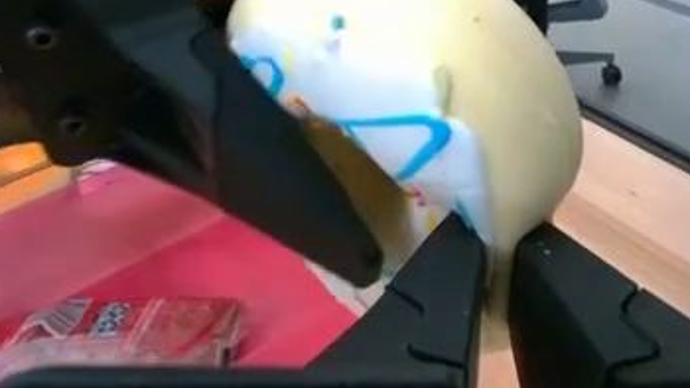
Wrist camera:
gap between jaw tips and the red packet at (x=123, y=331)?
Estimated at 296 mm.
